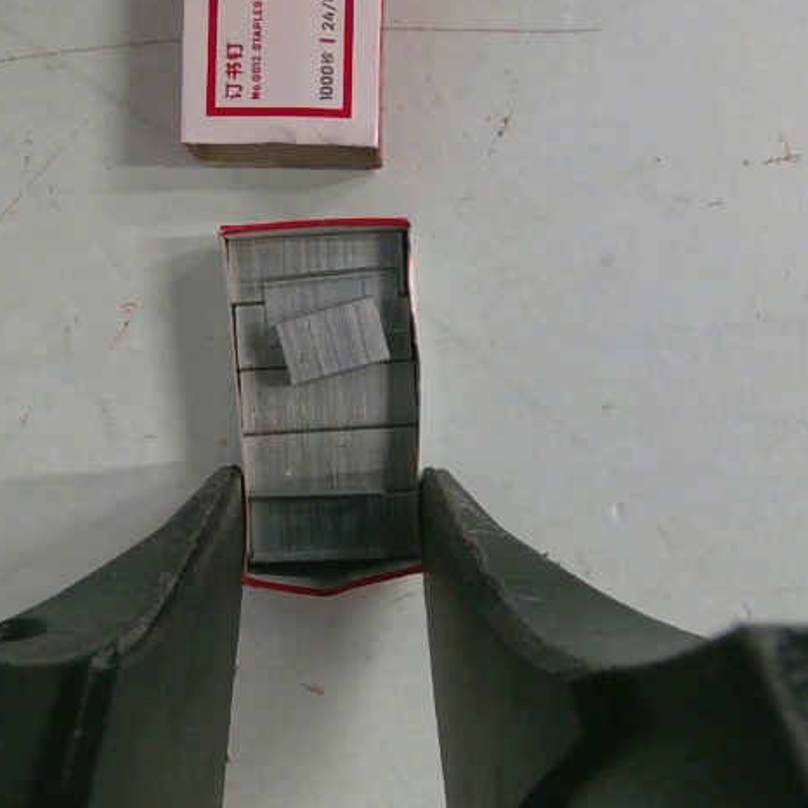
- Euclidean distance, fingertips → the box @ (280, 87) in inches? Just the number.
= 3.0
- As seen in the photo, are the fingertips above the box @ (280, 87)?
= no
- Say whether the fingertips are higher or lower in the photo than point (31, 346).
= lower
